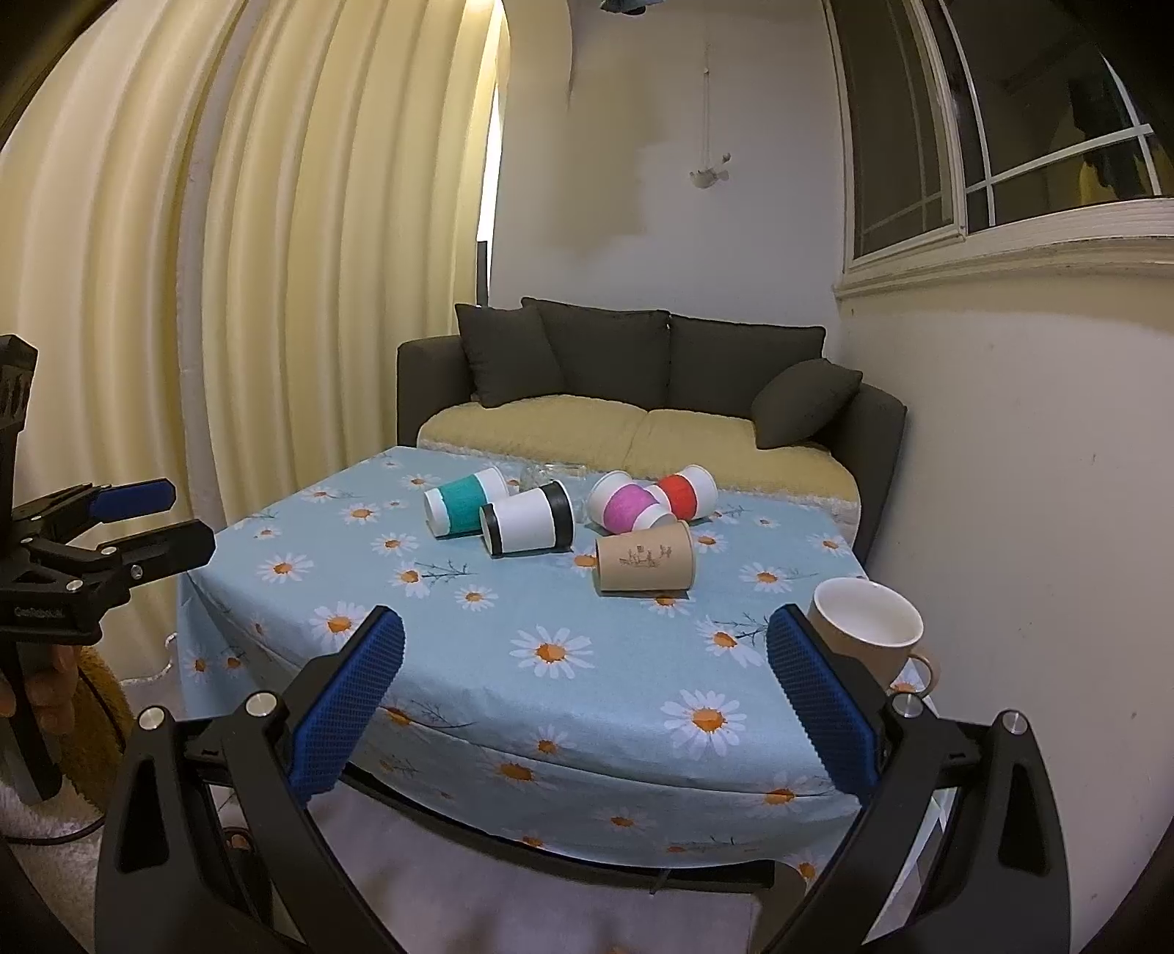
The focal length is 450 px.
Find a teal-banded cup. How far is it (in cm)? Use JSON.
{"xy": [454, 505], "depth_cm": 49.2}
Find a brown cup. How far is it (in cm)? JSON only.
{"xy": [642, 561], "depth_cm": 40.4}
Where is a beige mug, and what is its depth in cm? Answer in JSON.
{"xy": [870, 624], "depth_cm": 29.1}
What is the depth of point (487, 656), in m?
0.329
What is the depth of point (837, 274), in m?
1.340
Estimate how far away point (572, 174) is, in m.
1.480
